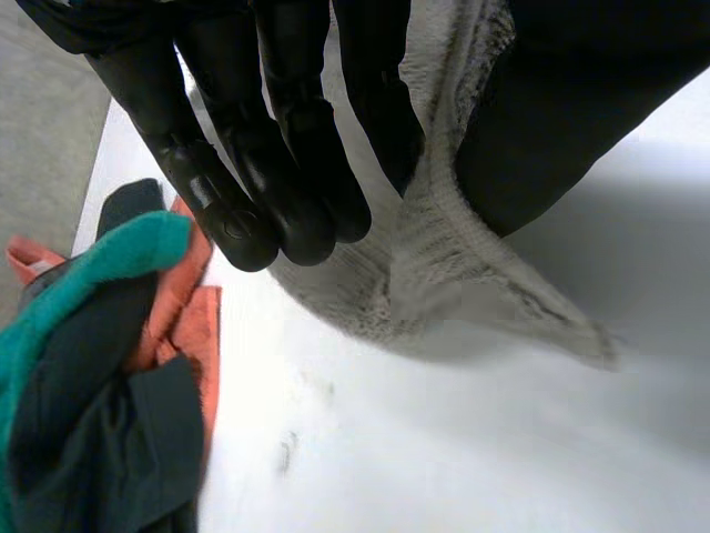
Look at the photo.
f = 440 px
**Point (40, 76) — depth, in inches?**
23.7

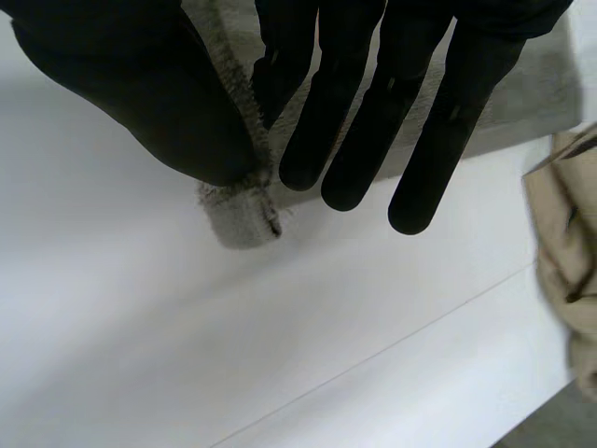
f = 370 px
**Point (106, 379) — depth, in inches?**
7.7

